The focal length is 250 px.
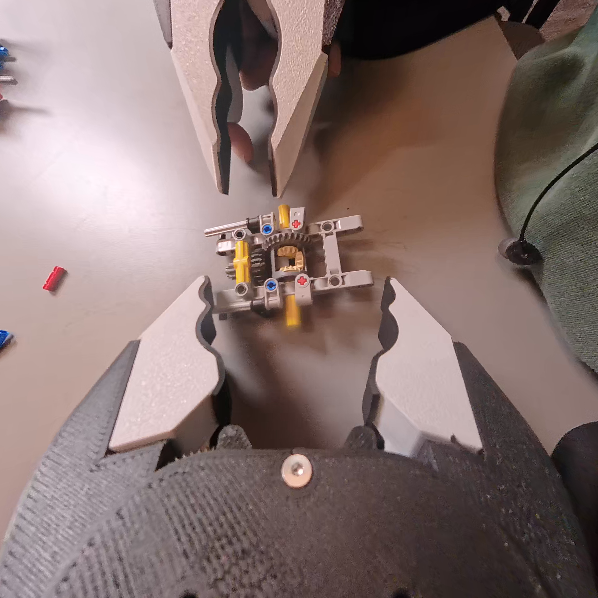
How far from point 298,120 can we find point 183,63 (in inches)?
2.32

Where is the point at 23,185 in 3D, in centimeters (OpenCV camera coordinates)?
(-19.2, -7.9, 17.6)

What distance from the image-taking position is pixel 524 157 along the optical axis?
0.537ft

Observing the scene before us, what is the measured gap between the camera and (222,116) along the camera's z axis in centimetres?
13.1

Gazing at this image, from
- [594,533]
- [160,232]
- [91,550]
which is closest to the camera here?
[91,550]

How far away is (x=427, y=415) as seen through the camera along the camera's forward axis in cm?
6.4

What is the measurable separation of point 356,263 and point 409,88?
0.16m

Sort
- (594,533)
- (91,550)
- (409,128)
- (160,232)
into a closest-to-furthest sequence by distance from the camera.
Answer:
(91,550)
(594,533)
(160,232)
(409,128)

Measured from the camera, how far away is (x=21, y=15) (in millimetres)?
225

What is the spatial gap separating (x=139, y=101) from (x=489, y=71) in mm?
278

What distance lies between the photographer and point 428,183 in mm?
174

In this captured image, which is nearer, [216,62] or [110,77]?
[216,62]

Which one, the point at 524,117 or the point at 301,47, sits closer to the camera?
the point at 301,47

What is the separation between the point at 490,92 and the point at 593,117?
0.08 m

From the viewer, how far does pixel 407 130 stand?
7.33 inches

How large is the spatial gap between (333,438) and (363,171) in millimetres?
171

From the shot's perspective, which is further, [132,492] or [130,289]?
[130,289]

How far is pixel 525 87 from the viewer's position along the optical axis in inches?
7.01

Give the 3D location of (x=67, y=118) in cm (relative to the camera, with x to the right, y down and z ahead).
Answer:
(-17.6, -13.7, 19.2)

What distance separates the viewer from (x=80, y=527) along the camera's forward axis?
0.05 m

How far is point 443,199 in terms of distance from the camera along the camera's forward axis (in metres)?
0.17

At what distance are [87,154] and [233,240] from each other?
14.0 centimetres

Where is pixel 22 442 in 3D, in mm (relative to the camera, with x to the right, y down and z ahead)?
(-144, 75, 131)
